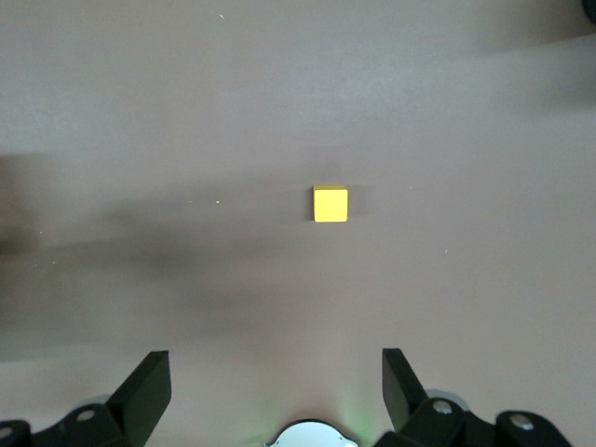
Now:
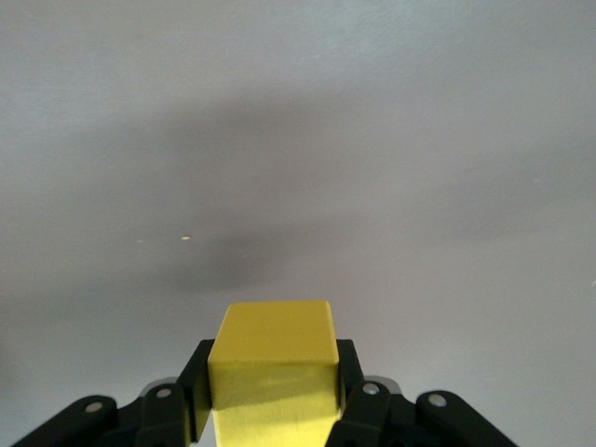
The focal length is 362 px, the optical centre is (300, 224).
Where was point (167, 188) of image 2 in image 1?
[213, 171]
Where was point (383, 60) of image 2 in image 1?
[334, 117]
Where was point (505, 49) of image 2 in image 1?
[393, 119]
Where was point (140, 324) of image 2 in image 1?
[178, 257]
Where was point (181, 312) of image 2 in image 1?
[206, 250]
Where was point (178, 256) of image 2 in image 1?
[211, 213]
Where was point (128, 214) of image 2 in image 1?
[187, 184]
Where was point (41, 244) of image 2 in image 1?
[131, 198]
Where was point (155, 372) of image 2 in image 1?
[180, 293]
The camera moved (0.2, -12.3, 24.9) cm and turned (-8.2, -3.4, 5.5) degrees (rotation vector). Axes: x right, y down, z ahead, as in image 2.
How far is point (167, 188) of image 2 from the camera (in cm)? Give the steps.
In image 1: (213, 171)
Lens distortion: small
With the camera's turn undone = (213, 171) rotated by (8.2, 3.4, -5.5) degrees = (226, 126)
Disparity in y = 126 - 188 = -62 px
Pixels from centre = 126 - 224 = -98 px
Depth = (focal length * move down - pixels from centre * move ahead) / disparity = (362 * (-12.3) - (-98) * 24.9) / (-62) = (-4452.6 - (-2440.2)) / (-62) = -2012.4 / (-62) = 32.5 cm
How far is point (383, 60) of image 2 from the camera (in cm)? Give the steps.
In image 1: (334, 117)
Lens distortion: small
With the camera's turn undone = (334, 117) rotated by (8.2, 3.4, -5.5) degrees = (345, 53)
Disparity in x = 345 - 383 = -38 px
Pixels from centre = 345 - 300 = 45 px
Depth = (focal length * move right - pixels from centre * move ahead) / disparity = (362 * 0.2 - 45 * 24.9) / (-38) = (72.4 - 1120.5) / (-38) = -1048.1 / (-38) = 27.6 cm
